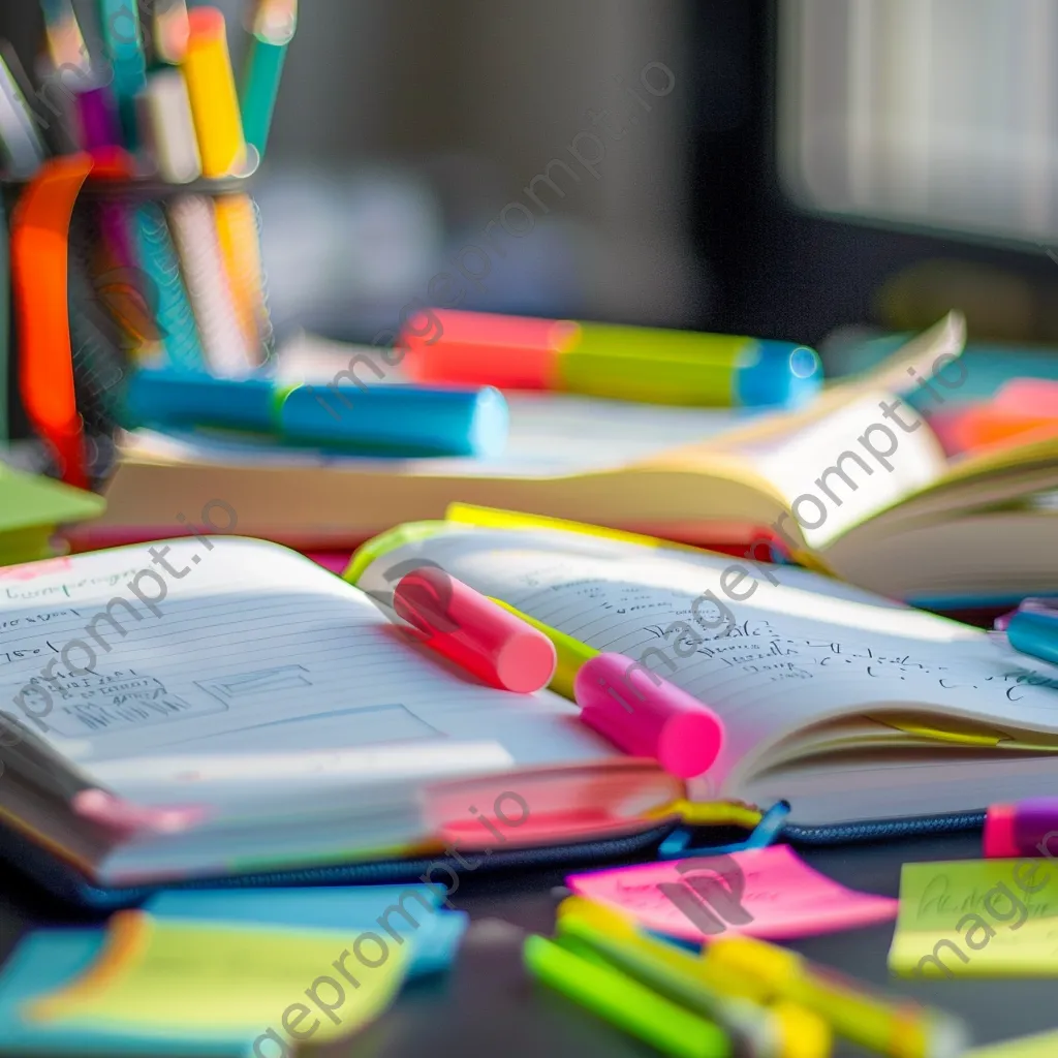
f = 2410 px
[INFO] the pink sticky note at (735, 896) distance from viewpoint (cm): 52.2
[INFO] additional distance the blue highlighter at (329, 413) beyond the point at (827, 892) (cm): 28.1
[INFO] the point at (656, 526)-the yellow sticky note at (230, 978) closer to camera: yellow sticky note at (230, 978)
[INFO] straight-line distance the point at (656, 526) to the pink sticky note at (735, 896) (cm): 24.4
